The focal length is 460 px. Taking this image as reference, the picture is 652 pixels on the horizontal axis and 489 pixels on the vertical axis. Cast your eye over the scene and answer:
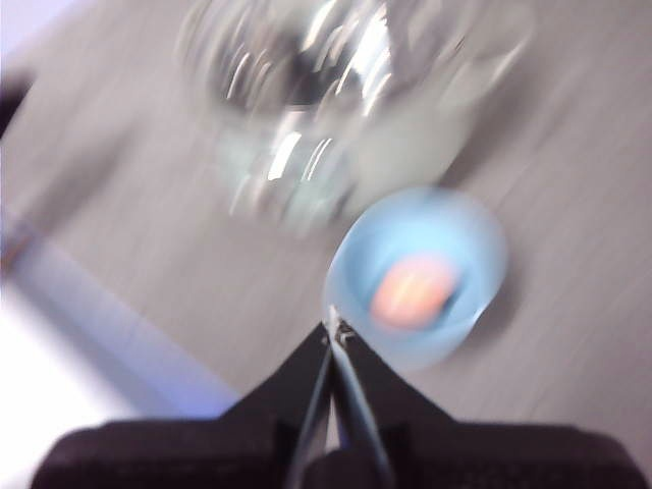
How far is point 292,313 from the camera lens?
405mm

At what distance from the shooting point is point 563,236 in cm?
39.4

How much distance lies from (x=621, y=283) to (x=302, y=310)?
259 mm

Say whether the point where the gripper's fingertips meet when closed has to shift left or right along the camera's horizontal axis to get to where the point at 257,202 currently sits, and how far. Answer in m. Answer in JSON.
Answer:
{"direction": "left", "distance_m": 0.064}

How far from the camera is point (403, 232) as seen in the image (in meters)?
0.388

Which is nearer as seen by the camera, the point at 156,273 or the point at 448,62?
the point at 448,62

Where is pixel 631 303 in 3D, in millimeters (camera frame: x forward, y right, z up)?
(354, 228, -46)

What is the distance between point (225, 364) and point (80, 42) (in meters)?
0.614

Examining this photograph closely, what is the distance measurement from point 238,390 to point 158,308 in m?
0.121

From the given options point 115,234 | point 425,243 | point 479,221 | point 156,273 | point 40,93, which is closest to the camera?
point 425,243

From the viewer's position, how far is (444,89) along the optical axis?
1.112 ft

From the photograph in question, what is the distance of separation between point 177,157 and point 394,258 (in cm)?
30.0

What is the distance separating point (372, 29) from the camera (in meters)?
0.457

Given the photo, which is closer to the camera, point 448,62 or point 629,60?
point 448,62

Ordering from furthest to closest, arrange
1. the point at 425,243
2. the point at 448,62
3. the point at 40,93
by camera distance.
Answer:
the point at 40,93
the point at 425,243
the point at 448,62

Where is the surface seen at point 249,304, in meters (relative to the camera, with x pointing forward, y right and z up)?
(0.419, -0.078, -0.056)

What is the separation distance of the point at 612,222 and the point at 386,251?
0.193m

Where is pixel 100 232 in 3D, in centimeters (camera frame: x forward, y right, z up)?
(50.1, -25.4, 1.1)

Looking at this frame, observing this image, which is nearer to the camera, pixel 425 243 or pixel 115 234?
pixel 425 243

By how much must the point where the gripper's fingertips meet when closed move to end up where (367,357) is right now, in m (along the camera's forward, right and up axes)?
(-0.029, 0.008, 0.000)

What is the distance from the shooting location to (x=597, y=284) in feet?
1.203

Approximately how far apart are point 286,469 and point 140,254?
0.452m

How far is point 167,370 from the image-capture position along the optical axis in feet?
1.311

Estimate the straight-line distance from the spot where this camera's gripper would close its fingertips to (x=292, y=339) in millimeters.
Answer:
267

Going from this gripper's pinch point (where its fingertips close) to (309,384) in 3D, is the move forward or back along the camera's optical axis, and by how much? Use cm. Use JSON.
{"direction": "back", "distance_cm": 4.2}

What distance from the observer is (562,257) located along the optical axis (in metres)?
0.385

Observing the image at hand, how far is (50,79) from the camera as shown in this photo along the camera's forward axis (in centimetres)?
68.5
